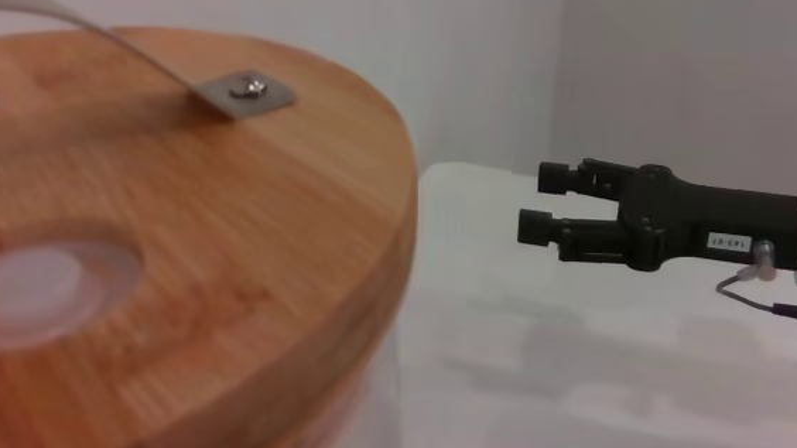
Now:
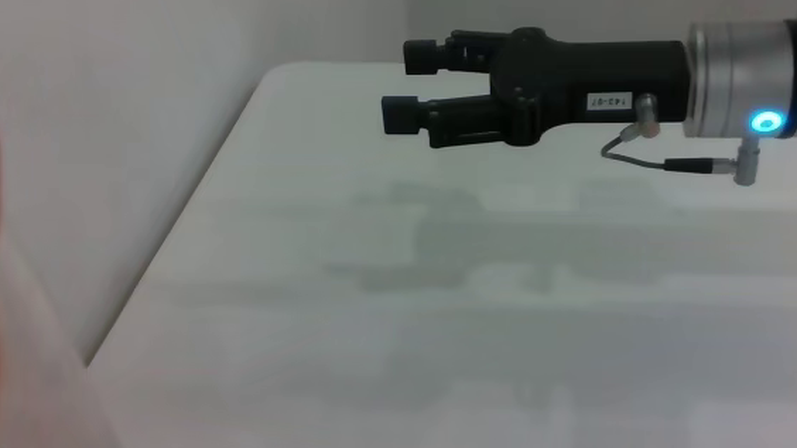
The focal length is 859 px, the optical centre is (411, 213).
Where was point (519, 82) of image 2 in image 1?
[646, 213]
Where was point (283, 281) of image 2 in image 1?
[397, 364]
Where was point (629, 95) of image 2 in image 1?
[748, 239]
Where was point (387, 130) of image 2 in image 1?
[520, 239]
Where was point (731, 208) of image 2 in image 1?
out of view
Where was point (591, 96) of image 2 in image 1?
[712, 235]
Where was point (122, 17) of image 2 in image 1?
hidden
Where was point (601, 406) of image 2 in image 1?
out of view
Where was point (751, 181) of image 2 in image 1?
out of view
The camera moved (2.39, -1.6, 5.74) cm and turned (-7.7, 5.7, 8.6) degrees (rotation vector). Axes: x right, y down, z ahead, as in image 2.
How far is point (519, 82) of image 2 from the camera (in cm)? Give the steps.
Same point in image 1: (646, 213)
Lens distortion: small
Without the rotation = (646, 213) rotated by (7.7, -5.7, -8.6) degrees = (547, 70)
Parallax in x = 547 - 519 = 28 px
Pixels from centre = 547 - 411 = 136 px
Depth = (focal length * move right - pixels from centre * move ahead) / parallax = (859 * 2.39 - 136 * 5.74) / 28 = (2053.01 - 780.64) / 28 = 1272.37 / 28 = 45.4 cm
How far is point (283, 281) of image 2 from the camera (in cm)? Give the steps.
Same point in image 1: (397, 364)
Lens distortion: small
Without the rotation = (397, 364) rotated by (7.7, -5.7, -8.6) degrees = (326, 255)
Parallax in x = 326 - 283 = 43 px
Pixels from centre = 326 - 411 = -85 px
Depth = (focal length * move right - pixels from centre * move ahead) / parallax = (859 * 2.39 - (-85) * 5.74) / 43 = (2053.01 - (-487.9)) / 43 = 2540.91 / 43 = 59.1 cm
